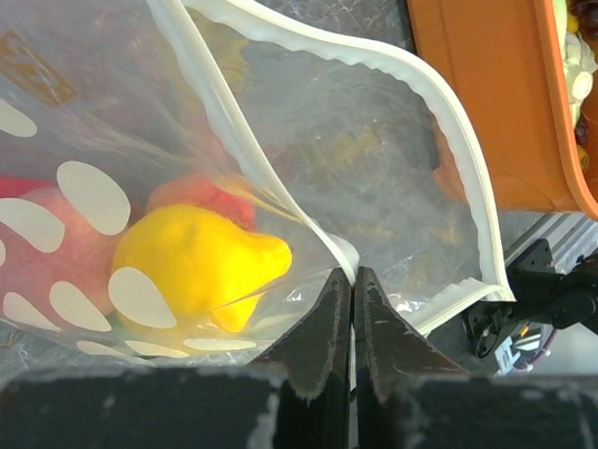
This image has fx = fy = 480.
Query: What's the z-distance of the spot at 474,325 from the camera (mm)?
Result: Roughly 535 mm.
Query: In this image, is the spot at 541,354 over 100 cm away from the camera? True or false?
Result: False.
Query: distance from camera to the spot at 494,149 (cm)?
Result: 44.1 cm from the camera.
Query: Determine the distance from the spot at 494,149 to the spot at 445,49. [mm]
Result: roughly 108 mm
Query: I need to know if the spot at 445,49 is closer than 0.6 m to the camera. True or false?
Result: True.
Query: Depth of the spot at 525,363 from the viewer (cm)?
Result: 59.5 cm from the camera.
